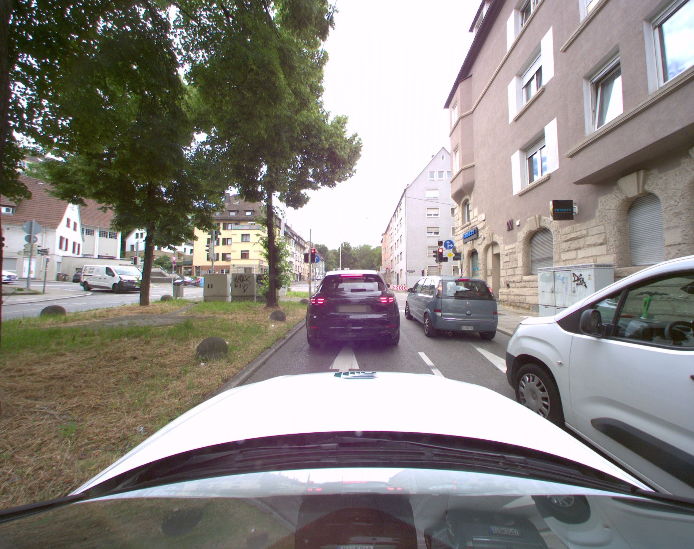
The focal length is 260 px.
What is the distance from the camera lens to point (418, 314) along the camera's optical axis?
297 inches

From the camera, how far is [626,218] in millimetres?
6800

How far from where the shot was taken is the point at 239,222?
5077 cm

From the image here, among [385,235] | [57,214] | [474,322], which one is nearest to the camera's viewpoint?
[474,322]

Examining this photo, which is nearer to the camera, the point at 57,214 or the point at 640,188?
the point at 640,188

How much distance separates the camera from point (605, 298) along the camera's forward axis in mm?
2063

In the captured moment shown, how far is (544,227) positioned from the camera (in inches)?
376

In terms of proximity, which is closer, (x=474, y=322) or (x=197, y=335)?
(x=197, y=335)

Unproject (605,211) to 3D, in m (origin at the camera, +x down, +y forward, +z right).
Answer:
(-1.65, 7.10, 6.93)

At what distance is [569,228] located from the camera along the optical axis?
8.28 m

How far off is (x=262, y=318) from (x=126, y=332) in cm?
340

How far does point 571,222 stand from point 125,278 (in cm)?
2541

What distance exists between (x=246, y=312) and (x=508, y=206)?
1181 cm

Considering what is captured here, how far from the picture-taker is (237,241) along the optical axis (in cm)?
4730

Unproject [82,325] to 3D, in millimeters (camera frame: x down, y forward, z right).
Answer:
(1039, 5167, -5356)

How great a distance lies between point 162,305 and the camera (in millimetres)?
10503

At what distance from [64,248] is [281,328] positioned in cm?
4435

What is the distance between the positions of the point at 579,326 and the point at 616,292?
40cm

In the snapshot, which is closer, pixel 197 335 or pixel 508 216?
pixel 197 335

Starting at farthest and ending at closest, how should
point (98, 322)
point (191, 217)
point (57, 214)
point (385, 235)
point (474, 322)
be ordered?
1. point (385, 235)
2. point (57, 214)
3. point (191, 217)
4. point (98, 322)
5. point (474, 322)

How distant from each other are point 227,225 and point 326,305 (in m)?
53.0

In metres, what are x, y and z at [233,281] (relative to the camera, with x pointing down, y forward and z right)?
(0.41, 12.64, -5.76)

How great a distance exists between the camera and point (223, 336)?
5.71 metres
